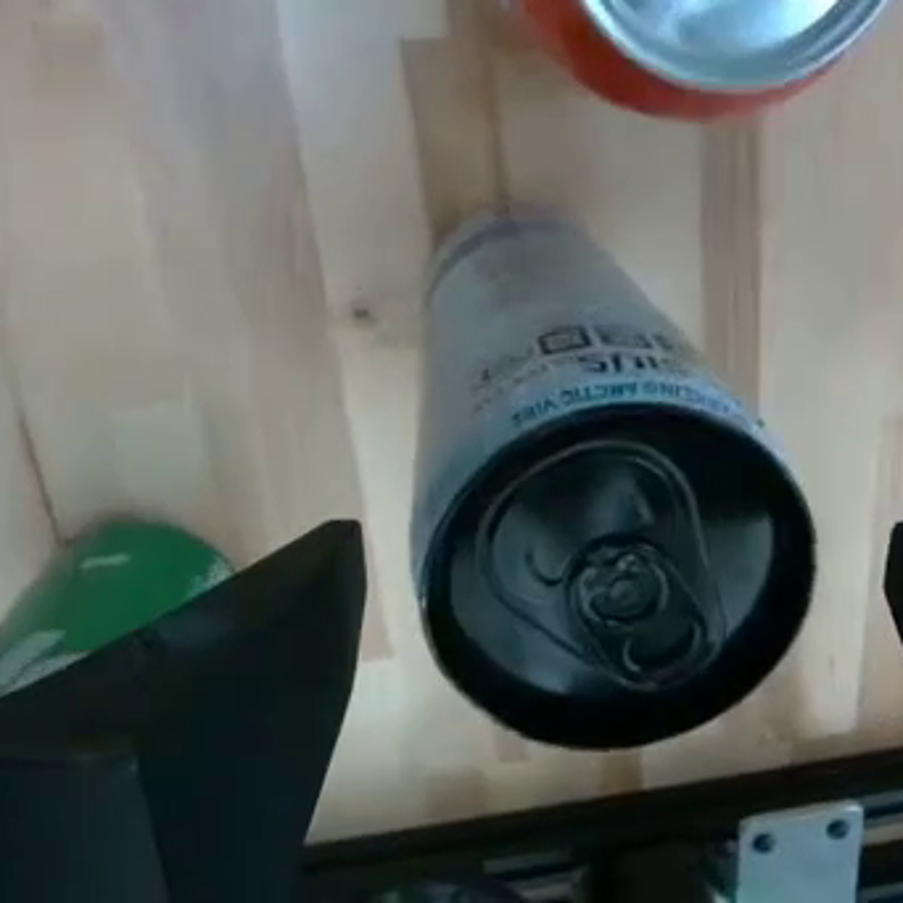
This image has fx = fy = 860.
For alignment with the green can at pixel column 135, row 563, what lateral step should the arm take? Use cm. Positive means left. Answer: +13.4
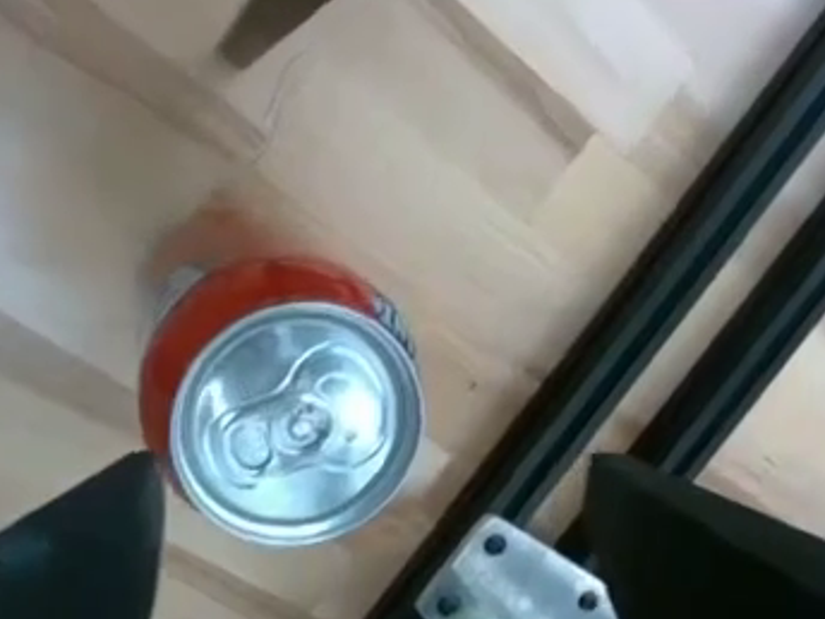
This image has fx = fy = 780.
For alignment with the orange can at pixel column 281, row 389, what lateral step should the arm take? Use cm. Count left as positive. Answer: +2.0
